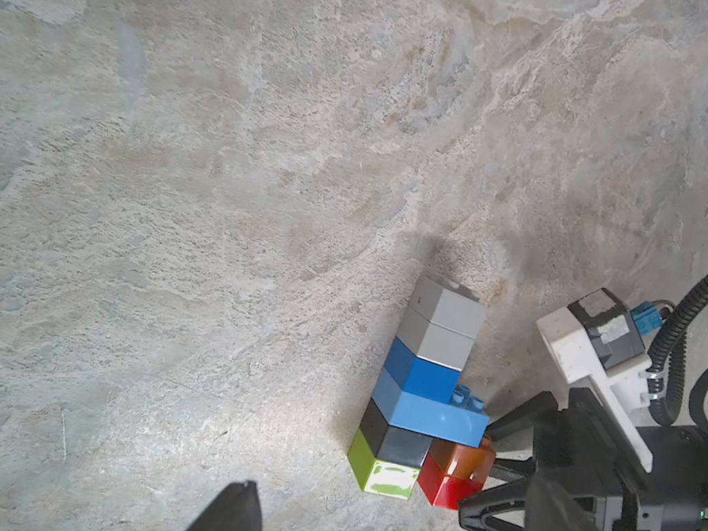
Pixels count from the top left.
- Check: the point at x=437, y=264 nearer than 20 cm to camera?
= No
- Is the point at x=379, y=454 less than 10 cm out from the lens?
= No
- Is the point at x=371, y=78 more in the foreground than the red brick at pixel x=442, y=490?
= Yes
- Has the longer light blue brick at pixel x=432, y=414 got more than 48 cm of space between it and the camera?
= No
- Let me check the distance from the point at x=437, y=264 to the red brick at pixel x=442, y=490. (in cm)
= 12.3
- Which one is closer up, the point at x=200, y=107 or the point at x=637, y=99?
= point at x=200, y=107
